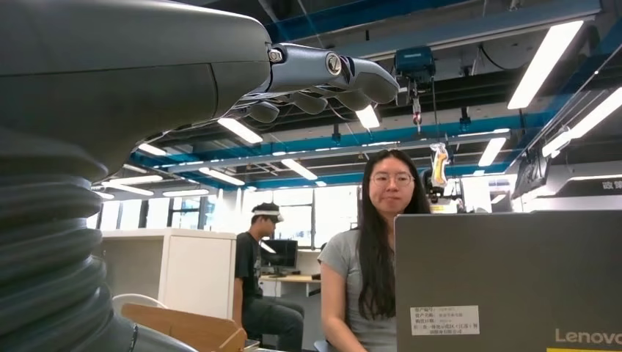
point (485, 336) z distance from camera (centimetres) = 31.1
point (448, 322) camera distance (centimetres) = 31.5
Distance (point (448, 322), point (482, 326)) (centimetres) = 3.3
measured depth of point (482, 326) (centimetres) = 31.2
